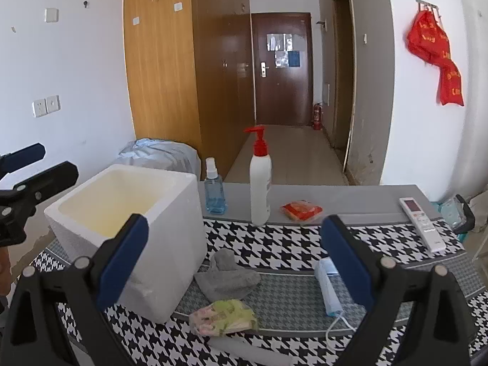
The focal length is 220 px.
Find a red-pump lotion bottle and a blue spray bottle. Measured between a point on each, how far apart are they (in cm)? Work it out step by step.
Red-pump lotion bottle: pixel (259, 176), depth ≈ 39.4 cm
Blue spray bottle: pixel (214, 187), depth ≈ 46.2 cm
Offset in the image plane ≈ 9.3 cm
Depth offset = 46.2 - 39.4 = 6.8 cm
Straight-line distance = √(offset in the image plane² + depth offset²) = √(9.3² + 6.8²) = 11.5 cm
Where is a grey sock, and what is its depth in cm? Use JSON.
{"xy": [226, 275], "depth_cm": 30.4}
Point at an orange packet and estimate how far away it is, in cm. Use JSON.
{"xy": [302, 209], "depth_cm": 43.4}
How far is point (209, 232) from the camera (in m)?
0.423
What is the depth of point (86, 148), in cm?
115.6
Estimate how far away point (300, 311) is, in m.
0.243
